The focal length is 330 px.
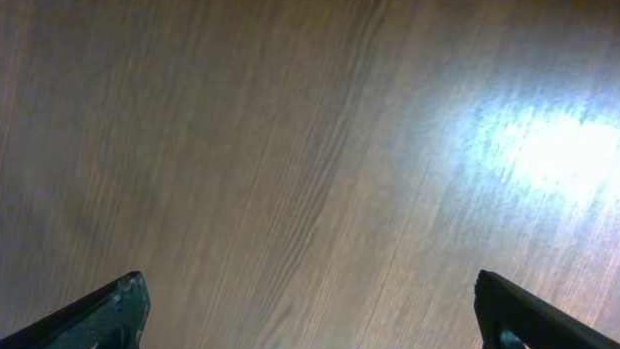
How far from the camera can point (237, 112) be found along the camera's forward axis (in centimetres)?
27.4

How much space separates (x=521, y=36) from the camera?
28.0 centimetres

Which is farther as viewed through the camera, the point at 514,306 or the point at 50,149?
the point at 50,149

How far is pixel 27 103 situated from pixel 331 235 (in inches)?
11.05

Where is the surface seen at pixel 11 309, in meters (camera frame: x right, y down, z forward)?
(-0.268, 0.121, 0.284)

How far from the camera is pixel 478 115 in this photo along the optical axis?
0.286m

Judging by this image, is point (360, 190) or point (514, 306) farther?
point (360, 190)

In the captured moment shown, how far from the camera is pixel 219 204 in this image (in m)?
0.283

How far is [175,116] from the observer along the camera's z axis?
0.271m

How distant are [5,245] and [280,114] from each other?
0.874 feet

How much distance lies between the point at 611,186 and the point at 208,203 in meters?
0.367

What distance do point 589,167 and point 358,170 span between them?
0.700ft

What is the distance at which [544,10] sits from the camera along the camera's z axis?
27.8 centimetres

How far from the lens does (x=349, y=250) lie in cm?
29.5

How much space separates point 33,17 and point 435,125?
1.133 ft

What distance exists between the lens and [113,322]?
0.079 metres

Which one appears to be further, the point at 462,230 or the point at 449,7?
the point at 462,230

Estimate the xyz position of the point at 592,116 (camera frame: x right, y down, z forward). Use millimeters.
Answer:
(253, -52, 292)

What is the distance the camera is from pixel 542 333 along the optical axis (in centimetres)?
6.9

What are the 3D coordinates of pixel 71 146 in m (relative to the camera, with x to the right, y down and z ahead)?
(-0.203, -0.024, 0.269)

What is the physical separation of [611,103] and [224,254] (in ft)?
1.217
